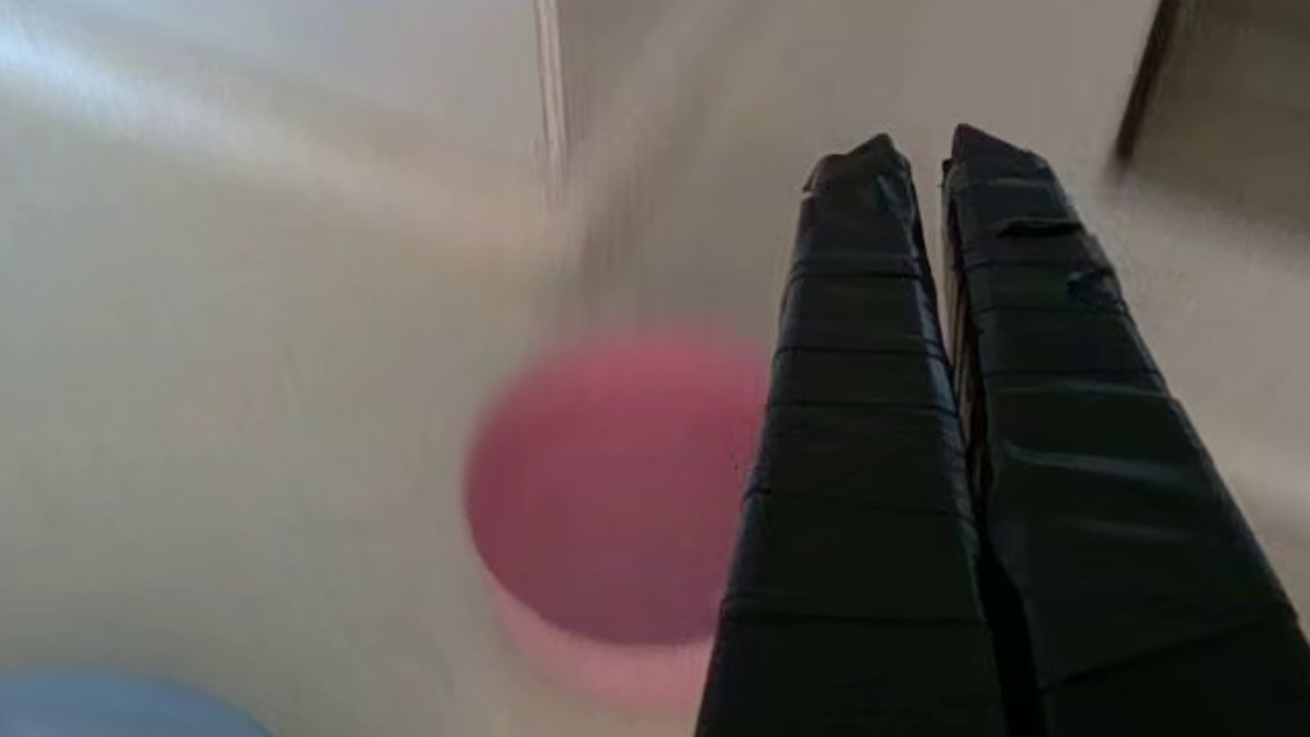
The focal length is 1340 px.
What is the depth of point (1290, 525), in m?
0.55
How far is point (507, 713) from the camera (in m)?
0.41
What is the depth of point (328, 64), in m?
0.51
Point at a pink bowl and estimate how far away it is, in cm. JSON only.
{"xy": [614, 445], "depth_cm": 45.3}
